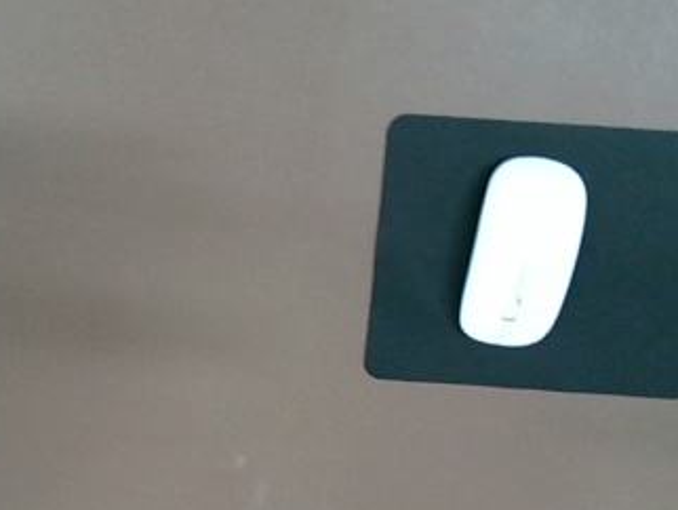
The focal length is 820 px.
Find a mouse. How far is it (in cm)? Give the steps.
Position in the image: (523, 251)
Edges: (503, 345), (546, 158)
Size in pixels = sqrt((546 - 503)**2 + (345 - 158)**2) = 192 px
True size ~ 11.1 cm
Depth = focal length * true size / size in pixels = 820 * 11.1 / 192 = 47.4 cm
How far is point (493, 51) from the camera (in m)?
0.45
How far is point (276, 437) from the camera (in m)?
0.54
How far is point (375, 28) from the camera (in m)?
0.45
